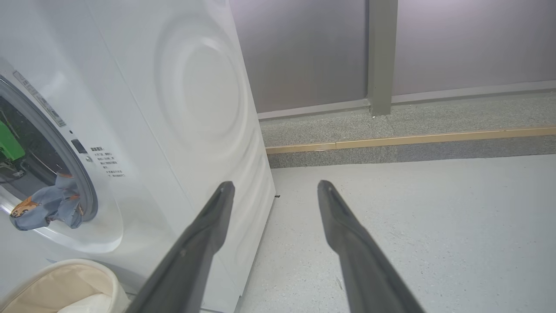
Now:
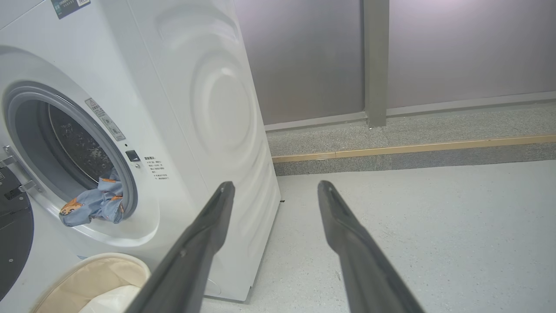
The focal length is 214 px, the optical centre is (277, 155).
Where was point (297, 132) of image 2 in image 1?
[294, 121]
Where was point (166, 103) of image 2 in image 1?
[116, 74]
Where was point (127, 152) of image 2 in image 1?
[72, 141]
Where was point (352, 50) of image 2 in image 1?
[355, 29]
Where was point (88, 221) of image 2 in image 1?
[46, 224]
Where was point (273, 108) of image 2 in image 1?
[267, 94]
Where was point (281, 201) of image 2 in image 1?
[276, 196]
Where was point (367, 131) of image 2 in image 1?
[370, 120]
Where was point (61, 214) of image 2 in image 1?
[11, 215]
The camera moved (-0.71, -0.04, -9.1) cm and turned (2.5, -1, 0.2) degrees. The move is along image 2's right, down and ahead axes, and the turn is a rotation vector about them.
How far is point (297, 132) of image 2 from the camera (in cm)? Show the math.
In image 1: (294, 121)
Lens distortion: small
Without the rotation = (294, 121) rotated by (-2.5, 1, -0.2) degrees = (298, 130)
Parallax in y = 130 - 132 = -2 px, too small to triangulate
Depth ~ 124.5 cm
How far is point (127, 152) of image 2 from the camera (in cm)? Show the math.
In image 1: (72, 141)
Lens distortion: too large to triangulate
Depth ~ 38.9 cm
